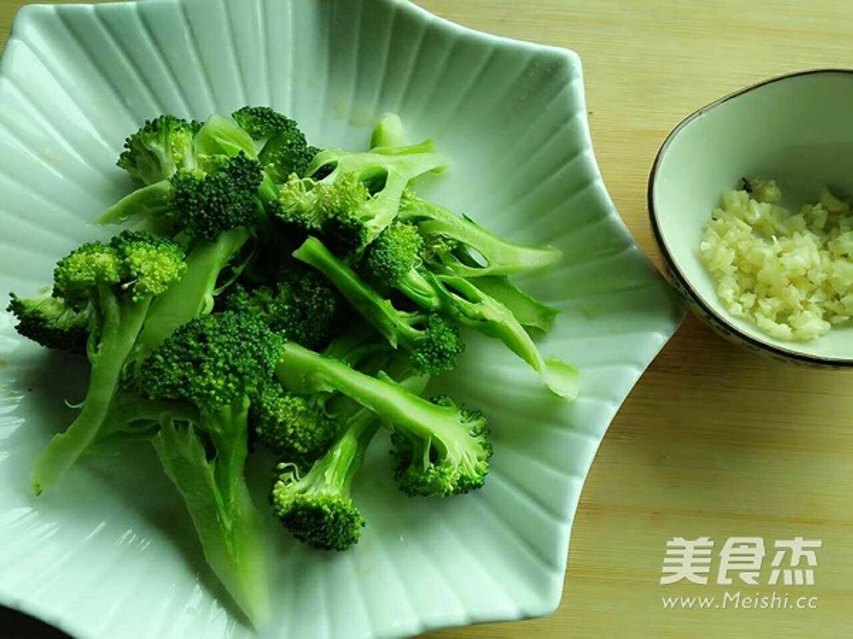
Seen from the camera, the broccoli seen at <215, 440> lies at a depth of 0.427 m.
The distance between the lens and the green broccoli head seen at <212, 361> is 0.408 m.
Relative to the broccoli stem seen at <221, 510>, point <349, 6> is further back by 0.068 m.
